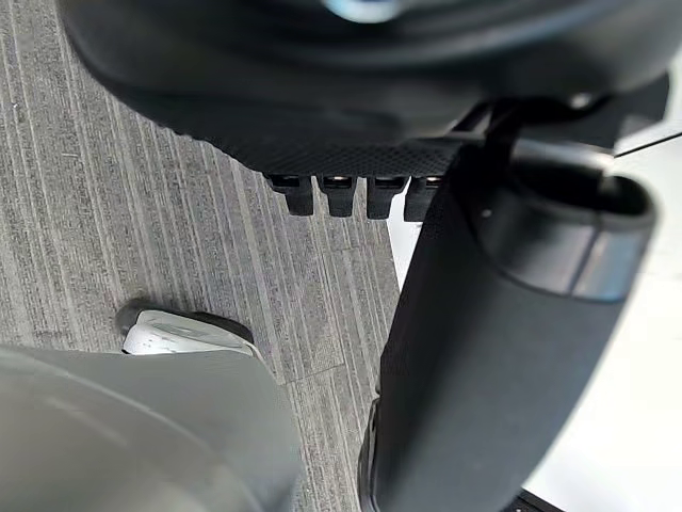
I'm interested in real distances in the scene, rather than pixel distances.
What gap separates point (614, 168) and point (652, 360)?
183 millimetres

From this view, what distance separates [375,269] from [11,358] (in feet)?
1.89

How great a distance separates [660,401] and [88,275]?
689 millimetres

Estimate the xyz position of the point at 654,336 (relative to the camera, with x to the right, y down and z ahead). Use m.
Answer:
(0.276, 0.060, 0.293)

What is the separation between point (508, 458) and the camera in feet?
0.17

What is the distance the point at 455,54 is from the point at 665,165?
0.34 meters

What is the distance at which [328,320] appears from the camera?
585 mm

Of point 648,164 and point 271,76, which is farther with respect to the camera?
point 648,164

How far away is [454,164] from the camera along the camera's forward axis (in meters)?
0.05

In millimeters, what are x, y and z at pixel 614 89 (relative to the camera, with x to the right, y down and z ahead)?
(35, -25, 43)

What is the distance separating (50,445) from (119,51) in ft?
0.22

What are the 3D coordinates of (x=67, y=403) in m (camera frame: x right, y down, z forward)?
(-0.060, 0.028, 0.066)

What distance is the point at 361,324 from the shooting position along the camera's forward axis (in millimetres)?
612

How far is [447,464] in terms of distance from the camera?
5.3cm

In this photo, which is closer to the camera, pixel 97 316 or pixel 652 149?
pixel 652 149

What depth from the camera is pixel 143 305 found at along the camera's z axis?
47.0 cm

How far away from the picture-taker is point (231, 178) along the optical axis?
1.747ft

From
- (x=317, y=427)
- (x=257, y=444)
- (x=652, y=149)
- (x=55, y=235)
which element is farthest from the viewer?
(x=317, y=427)

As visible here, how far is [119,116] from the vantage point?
474 mm

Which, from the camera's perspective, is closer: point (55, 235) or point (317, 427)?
point (55, 235)

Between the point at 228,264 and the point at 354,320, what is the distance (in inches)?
9.68

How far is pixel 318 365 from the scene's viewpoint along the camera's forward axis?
570 millimetres

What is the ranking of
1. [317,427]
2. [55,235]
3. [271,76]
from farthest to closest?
1. [317,427]
2. [55,235]
3. [271,76]
